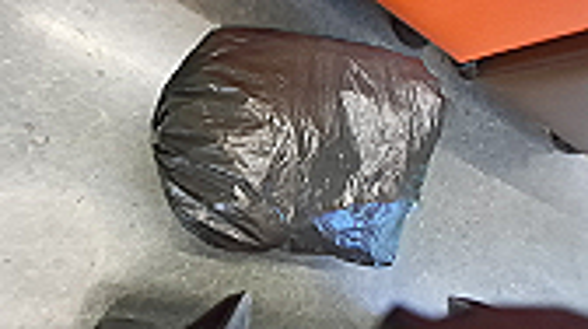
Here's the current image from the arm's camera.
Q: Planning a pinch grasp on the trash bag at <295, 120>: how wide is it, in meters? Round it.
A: 0.30 meters
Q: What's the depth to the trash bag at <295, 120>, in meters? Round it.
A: 0.32 meters
